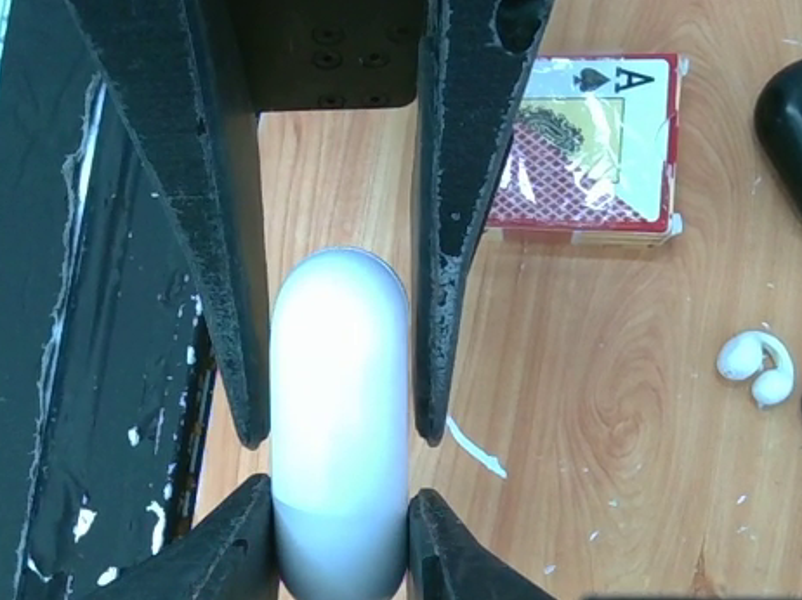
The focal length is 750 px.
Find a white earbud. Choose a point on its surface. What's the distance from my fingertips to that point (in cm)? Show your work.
Where the fingertips would meet: pixel (342, 499), depth ≈ 14.9 cm
White earbud: pixel (750, 344), depth ≈ 26.1 cm
Forward = object depth - fingertip depth = 26.1 - 14.9 = 11.2 cm
Right of the fingertips ≈ 13.9 cm
Down from the fingertips ≈ -4.1 cm
Straight-line distance = √(forward² + right² + down²) = √(11.2² + 13.9² + (-4.1)²) = 18.3 cm
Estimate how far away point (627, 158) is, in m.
0.264
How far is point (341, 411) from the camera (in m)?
0.120
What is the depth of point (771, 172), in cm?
27.4
